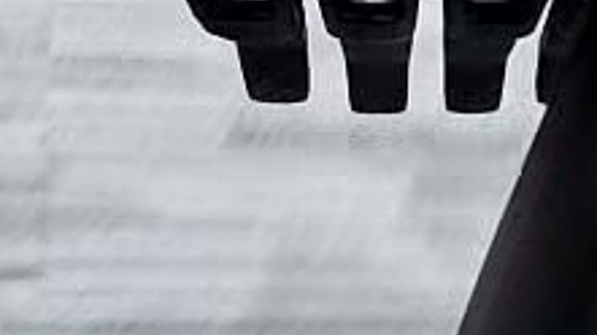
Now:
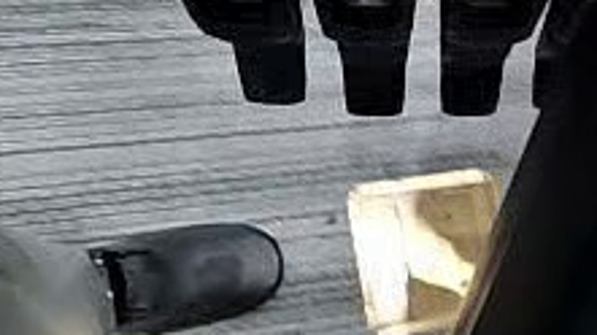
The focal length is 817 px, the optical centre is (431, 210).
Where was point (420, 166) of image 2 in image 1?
out of view
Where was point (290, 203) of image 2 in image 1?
out of view
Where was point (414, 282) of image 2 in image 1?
out of view
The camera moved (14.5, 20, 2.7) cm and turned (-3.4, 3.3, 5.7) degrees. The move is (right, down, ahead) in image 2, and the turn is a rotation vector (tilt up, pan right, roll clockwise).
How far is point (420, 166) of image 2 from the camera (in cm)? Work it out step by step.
Same point in image 1: out of view, so can't triangulate
Depth by eye ≈ 62.6 cm
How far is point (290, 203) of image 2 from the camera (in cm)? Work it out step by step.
Same point in image 1: out of view, so can't triangulate
Depth by eye ≈ 59.6 cm
